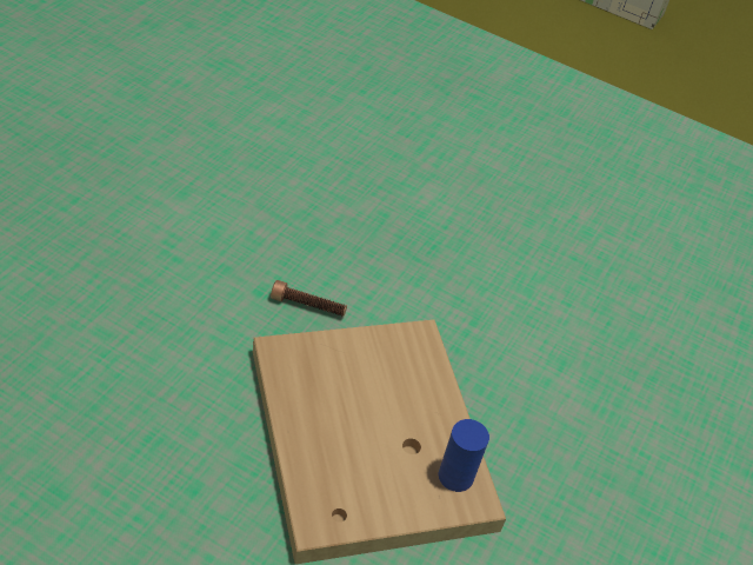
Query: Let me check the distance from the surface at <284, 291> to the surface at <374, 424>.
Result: 8 centimeters
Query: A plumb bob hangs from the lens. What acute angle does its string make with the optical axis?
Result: 44°
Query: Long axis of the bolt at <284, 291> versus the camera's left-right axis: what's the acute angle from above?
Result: 16°
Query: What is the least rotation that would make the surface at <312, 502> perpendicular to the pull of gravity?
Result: 0°
